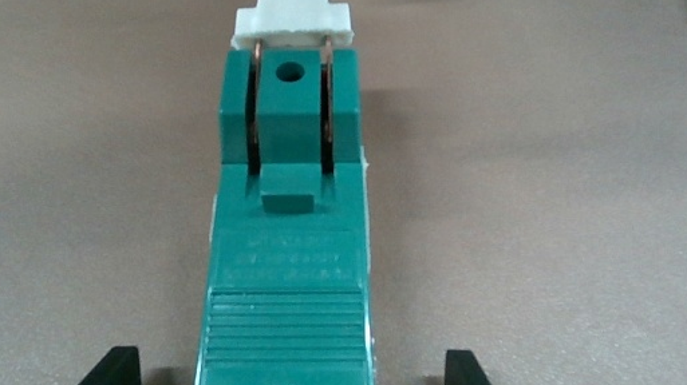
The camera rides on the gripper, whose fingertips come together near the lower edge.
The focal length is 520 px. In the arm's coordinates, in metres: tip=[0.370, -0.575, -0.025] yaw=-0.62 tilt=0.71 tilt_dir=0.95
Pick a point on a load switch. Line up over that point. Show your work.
Load switch: at (284, 260)
Spot straight below the gripper: (291, 380)
Offset right in the picture: about 0.001 m
Offset up in the picture: about 0.019 m
Picture right, in the arm's axes = (cos(yaw), sin(yaw)) = (cos(-0.62), sin(-0.62)) = (0.814, -0.581)
Picture up, in the arm's axes = (-sin(yaw), cos(yaw)) = (0.581, 0.814)
Move = offset right * picture right + offset up * picture up = 0.001 * (0.814, -0.581) + 0.019 * (0.581, 0.814) = (0.012, 0.015) m
New position = tip + move = (0.370, -0.575) + (0.012, 0.015) = (0.382, -0.560) m
Length of the move = sqrt(0.012^2 + 0.015^2) = 0.019 m
Lined up before moving (within 0.02 m)? 0.019 < 0.02, so yes
